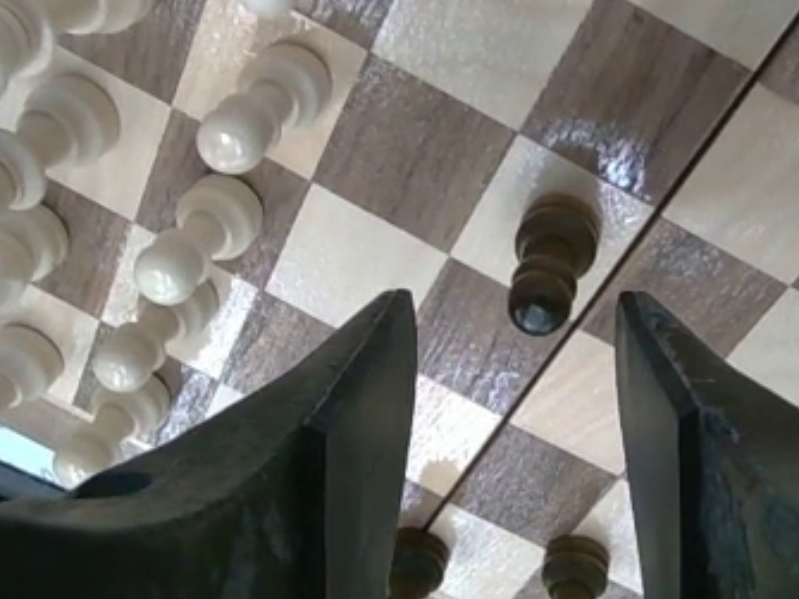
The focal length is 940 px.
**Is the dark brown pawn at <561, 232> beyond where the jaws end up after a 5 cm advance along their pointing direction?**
no

